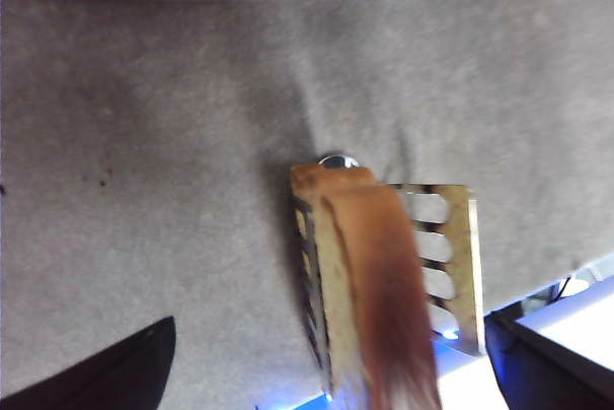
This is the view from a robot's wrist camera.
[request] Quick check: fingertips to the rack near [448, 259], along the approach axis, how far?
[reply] about 9.7 centimetres
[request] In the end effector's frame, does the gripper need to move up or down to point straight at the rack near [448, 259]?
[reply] down
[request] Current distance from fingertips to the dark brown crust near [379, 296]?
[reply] about 3.4 centimetres
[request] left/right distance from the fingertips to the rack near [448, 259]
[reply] 5.8 centimetres right
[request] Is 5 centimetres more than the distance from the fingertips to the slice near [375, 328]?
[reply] yes
